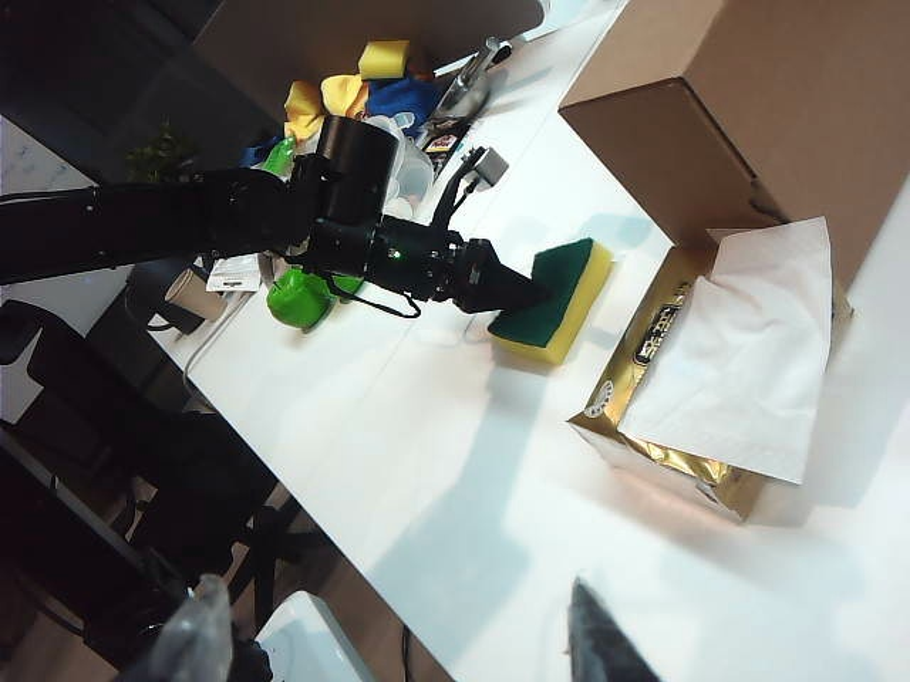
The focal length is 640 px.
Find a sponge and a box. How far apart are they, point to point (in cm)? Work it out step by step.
Sponge: pixel (555, 297), depth ≈ 52.0 cm
Box: pixel (740, 115), depth ≈ 29.9 cm
Difference across the image ≈ 8.8 cm
Depth difference = 52.0 − 29.9 = 22.1 cm
Total distance = √(difference across the image² + depth difference²) = √(8.8² + 22.1²) = 23.8 cm
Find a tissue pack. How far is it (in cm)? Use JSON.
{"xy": [711, 385], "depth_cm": 32.3}
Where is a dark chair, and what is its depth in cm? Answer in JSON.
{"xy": [144, 471], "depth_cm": 173.9}
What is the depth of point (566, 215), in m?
0.625
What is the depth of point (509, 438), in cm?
49.9
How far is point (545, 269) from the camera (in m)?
0.547
